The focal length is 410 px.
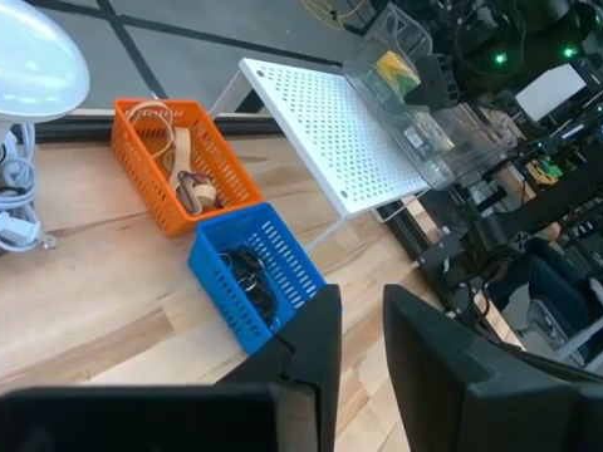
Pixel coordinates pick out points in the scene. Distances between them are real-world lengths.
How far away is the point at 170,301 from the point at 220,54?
8.012 ft

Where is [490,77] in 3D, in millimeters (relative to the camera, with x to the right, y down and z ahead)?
(199, -157, 415)

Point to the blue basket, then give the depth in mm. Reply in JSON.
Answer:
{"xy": [254, 269], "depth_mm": 453}

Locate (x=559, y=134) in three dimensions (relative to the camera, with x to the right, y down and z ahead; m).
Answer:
(1.198, -0.423, 1.800)

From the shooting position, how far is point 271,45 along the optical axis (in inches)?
120.52

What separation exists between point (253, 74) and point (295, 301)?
26.6 centimetres

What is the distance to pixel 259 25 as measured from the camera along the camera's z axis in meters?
3.122

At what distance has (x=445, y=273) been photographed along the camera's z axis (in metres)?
0.714

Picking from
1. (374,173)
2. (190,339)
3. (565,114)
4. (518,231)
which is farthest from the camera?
(565,114)

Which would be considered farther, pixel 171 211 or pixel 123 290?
pixel 171 211

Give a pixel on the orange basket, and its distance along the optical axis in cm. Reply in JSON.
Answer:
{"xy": [177, 151], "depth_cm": 47.3}

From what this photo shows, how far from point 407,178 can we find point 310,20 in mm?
3921

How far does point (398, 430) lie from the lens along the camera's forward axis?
0.485 meters

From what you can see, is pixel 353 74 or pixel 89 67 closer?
pixel 353 74

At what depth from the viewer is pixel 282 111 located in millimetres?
459

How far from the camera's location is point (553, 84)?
1.745 metres

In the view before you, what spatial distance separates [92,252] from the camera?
14.94 inches

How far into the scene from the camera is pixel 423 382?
73 mm

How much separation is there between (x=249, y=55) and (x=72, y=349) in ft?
8.934
